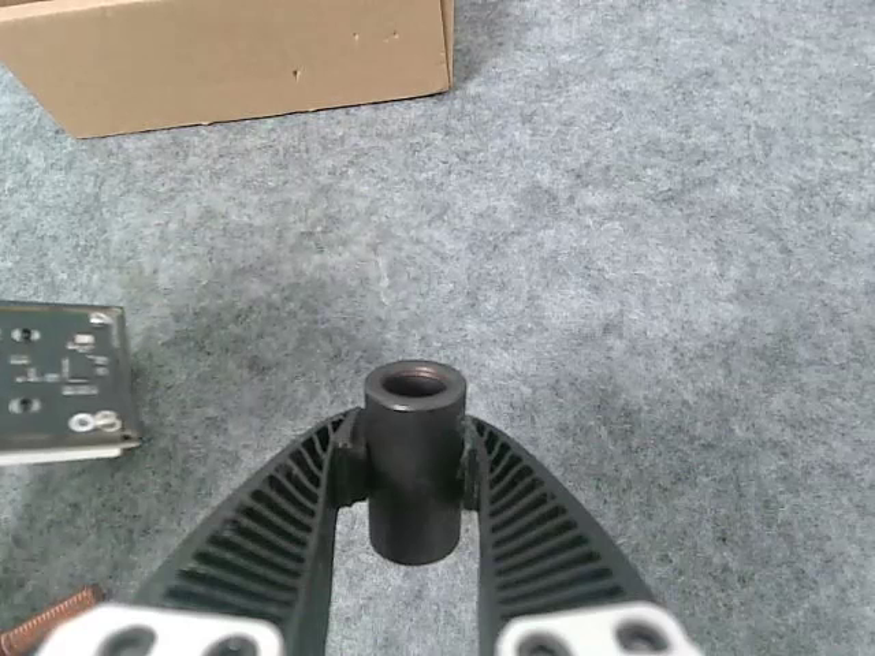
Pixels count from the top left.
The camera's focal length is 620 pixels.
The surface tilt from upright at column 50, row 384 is 40 degrees.
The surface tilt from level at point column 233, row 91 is 89 degrees.
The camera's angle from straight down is 24 degrees.
